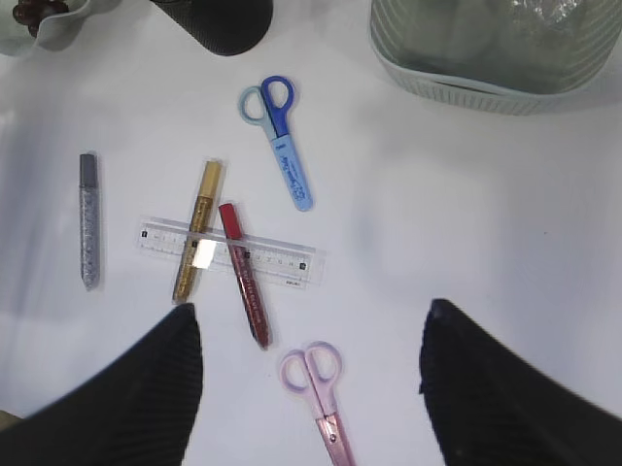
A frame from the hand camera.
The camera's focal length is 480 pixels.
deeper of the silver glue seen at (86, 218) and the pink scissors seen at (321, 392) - The silver glue
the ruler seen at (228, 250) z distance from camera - 0.415 meters
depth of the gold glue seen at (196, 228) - 0.423 meters
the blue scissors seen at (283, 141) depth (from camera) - 0.413 meters
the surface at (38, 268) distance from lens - 0.476 meters
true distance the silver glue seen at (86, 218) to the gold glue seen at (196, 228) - 0.115 meters
